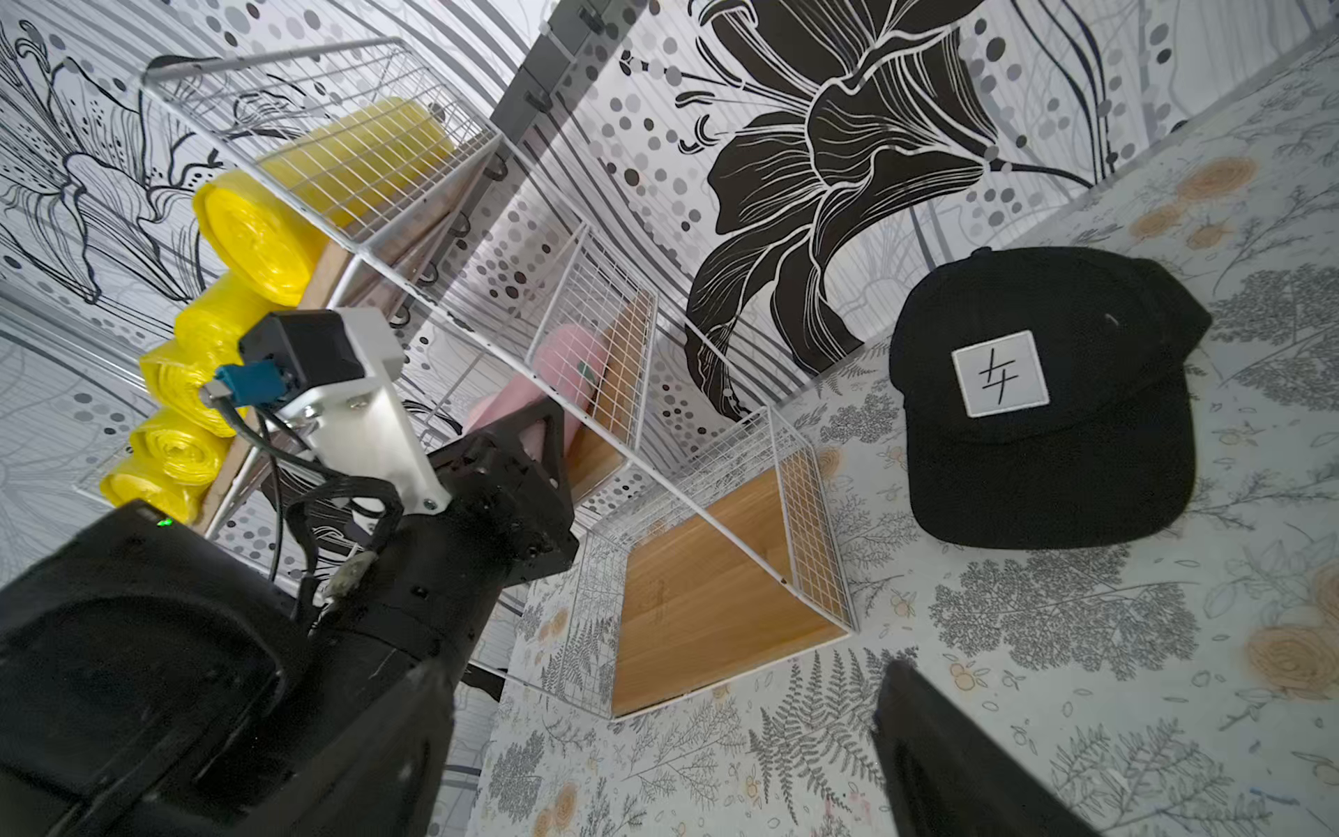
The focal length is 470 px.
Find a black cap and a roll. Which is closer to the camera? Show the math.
Black cap: at (1043, 341), depth: about 31.4 cm
Roll: at (169, 440), depth: about 28.5 cm
Compare the depths: 28.5 < 31.4
Answer: roll
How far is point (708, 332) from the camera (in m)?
0.59
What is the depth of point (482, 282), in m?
0.56
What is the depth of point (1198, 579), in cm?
25.5
